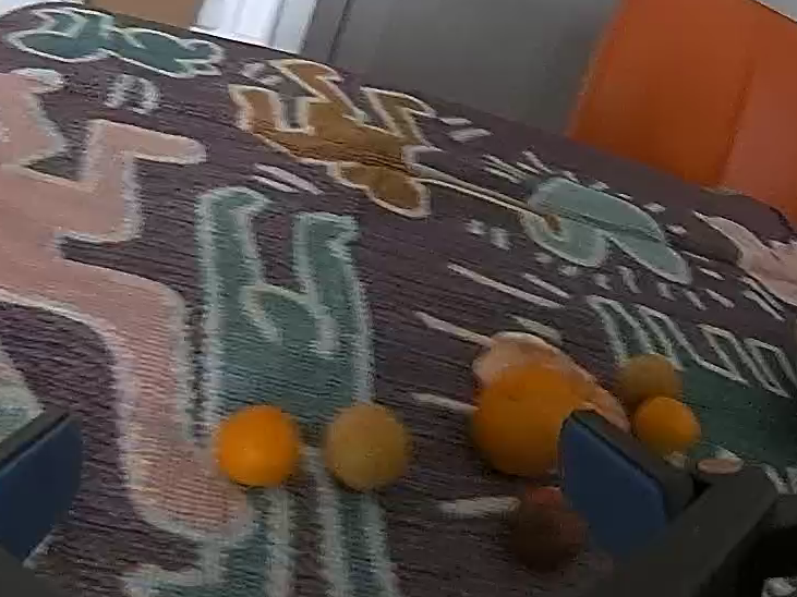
Does hugging the left side of the frame give more or less clearance from the patterned cloth located at 148,230 than hugging the right side?
Answer: Less
To approach the small orange located at 257,441 from the side away from the large orange located at 518,416, do I come in from the right or left, in the camera view?
Answer: Left
